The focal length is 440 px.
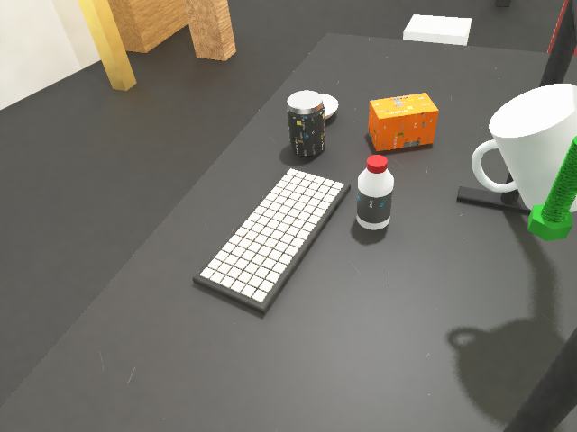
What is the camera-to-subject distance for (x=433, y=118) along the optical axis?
83.8 cm

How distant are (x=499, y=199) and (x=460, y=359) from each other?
0.310 m

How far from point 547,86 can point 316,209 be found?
1.271 feet

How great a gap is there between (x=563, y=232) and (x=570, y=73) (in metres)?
0.845

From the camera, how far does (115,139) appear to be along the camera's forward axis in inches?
99.73

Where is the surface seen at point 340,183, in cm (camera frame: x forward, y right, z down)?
(79.1, 9.4, -6.0)

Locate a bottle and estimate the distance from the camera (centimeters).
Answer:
(374,193), 67.0 centimeters

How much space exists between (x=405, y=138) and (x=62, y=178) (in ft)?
6.658

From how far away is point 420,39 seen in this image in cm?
217.2

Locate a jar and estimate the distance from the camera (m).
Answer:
(306,123), 0.823 m

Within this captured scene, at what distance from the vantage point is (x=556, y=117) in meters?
0.409

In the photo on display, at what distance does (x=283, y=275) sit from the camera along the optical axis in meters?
0.655

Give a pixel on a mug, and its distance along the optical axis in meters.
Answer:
(532,141), 0.417 meters

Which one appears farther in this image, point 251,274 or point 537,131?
point 251,274

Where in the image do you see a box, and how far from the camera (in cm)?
(402, 121), 83.5 cm

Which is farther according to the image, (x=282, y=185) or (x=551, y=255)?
(x=282, y=185)

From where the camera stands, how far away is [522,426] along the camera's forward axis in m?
0.336

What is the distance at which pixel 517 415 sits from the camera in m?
0.342

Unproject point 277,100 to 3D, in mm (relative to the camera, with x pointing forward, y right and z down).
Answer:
(1054, -27, -280)

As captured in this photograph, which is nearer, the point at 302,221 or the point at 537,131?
the point at 537,131

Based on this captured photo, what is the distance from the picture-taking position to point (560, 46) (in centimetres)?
54.1
